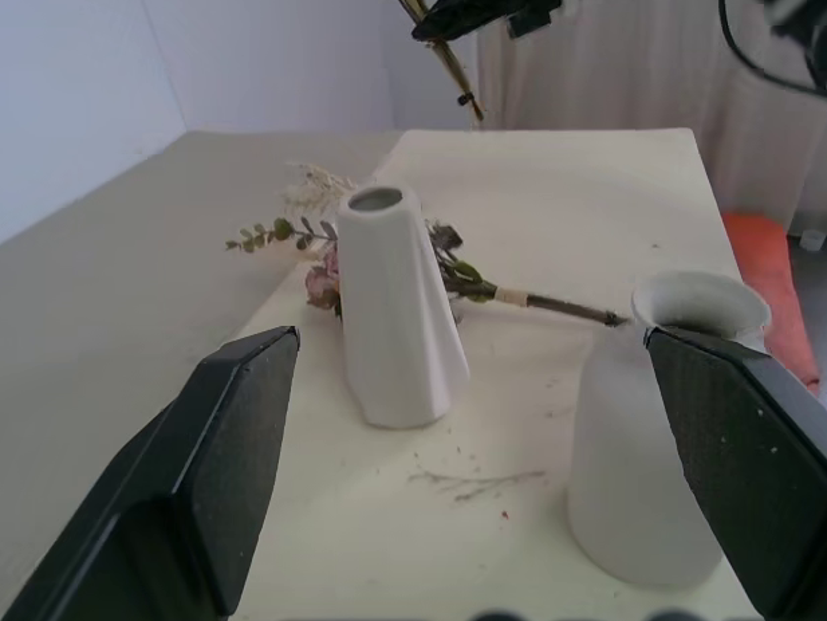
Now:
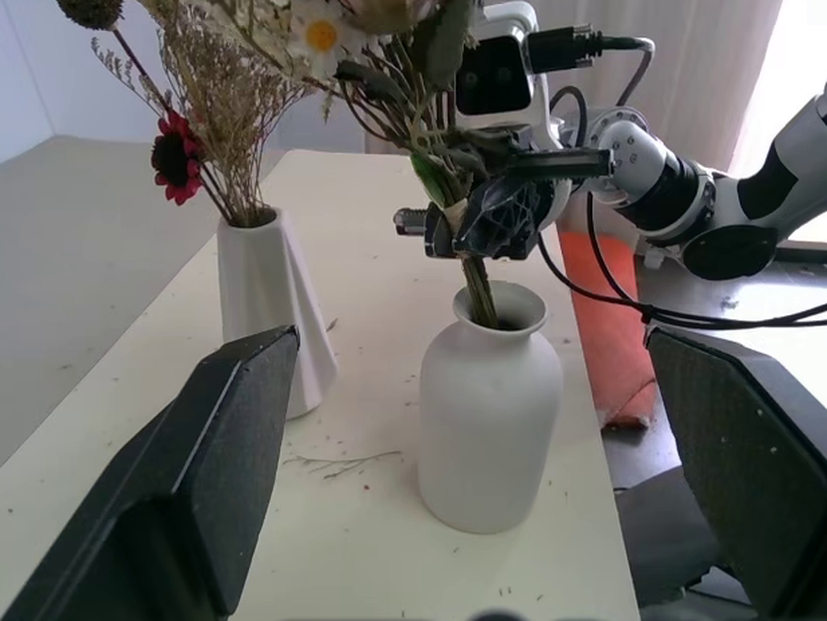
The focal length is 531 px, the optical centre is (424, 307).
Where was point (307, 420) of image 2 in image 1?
[435, 429]
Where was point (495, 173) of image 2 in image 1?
moved
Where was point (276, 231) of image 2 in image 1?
[404, 214]
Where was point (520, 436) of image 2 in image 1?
hidden
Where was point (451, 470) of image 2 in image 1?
[619, 510]
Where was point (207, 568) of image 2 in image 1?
on the gripper
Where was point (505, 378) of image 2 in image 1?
hidden
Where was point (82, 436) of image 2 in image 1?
hidden
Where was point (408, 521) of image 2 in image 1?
[557, 561]
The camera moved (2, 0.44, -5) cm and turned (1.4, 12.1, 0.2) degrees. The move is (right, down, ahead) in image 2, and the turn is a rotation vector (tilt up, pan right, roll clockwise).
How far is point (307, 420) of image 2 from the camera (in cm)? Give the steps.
Same point in image 1: (435, 429)
Lens distortion: small
With the camera's turn undone = (435, 429) rotated by (-1.4, -12.1, -0.2) degrees = (322, 445)
Parallax in y = 445 − 420 = 25 px
Pixels from centre = 445 − 307 = 138 px
Depth = (focal length × move down − pixels from centre × move ahead) ÷ parallax = (531 × 0.44 − 138 × (-5)) ÷ 25 = (233.64 − (-690)) ÷ 25 = 923.64 ÷ 25 = 36.9 cm
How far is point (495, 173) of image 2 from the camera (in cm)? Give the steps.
Same point in image 1: it moved, so can't triangulate
Depth by eye ≈ 21.6 cm
